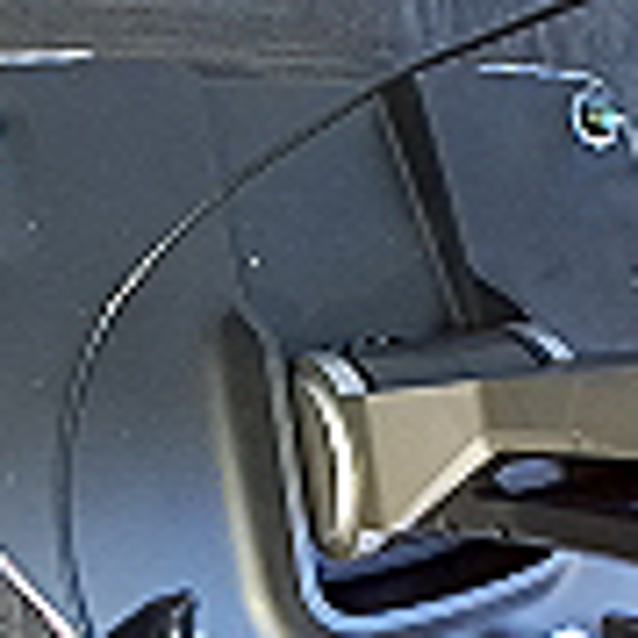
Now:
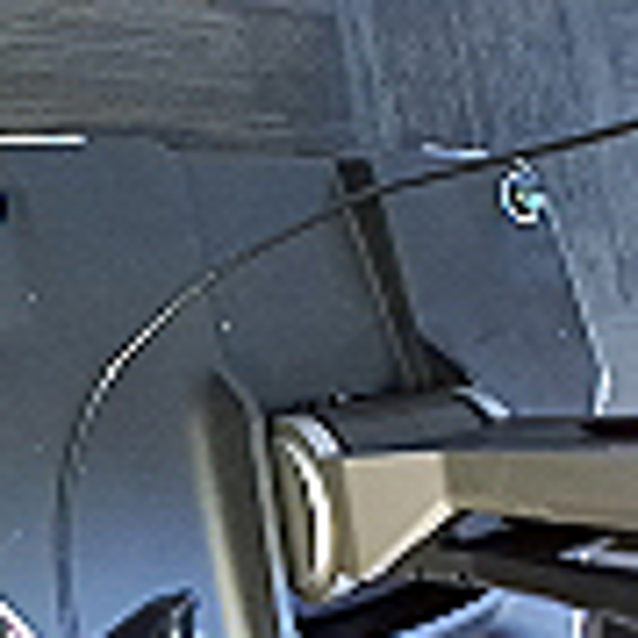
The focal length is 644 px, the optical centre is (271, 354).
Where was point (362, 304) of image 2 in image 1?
[405, 238]
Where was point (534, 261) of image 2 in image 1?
[609, 190]
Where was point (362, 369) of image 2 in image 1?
[404, 310]
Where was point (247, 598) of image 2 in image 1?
[265, 557]
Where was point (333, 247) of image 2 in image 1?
[373, 174]
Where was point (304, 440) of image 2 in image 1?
[325, 377]
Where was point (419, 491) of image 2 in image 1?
[452, 428]
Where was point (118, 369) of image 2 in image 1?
[120, 302]
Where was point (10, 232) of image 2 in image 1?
[9, 155]
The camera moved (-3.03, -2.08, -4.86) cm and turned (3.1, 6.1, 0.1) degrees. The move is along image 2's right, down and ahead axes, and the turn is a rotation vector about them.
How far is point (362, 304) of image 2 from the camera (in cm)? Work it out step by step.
Match in image 1: (405, 238)
Lens distortion: small
Corrected for the turn = (405, 238) rotated by (-3.1, -6.1, -0.1) degrees = (334, 275)
Disparity in y = 275 - 304 = -29 px
Pixels from centre = 275 - 354 = -79 px
Depth = (focal length * move down - pixels from centre * move ahead) / disparity = (644 * (-2.08) - (-79) * (-4.86)) / (-29) = (-1339.52 - 383.94) / (-29) = -1723.46 / (-29) = 59.4 cm
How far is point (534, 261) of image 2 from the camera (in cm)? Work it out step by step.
Match in image 1: (609, 190)
Lens distortion: small
Corrected for the turn = (609, 190) rotated by (-3.1, -6.1, -0.1) degrees = (522, 233)
Disparity in y = 233 - 261 = -28 px
Pixels from centre = 233 - 354 = -121 px
Depth = (focal length * move down - pixels from centre * move ahead) / disparity = (644 * (-2.08) - (-121) * (-4.86)) / (-28) = (-1339.52 - 588.06) / (-28) = -1927.58 / (-28) = 68.8 cm
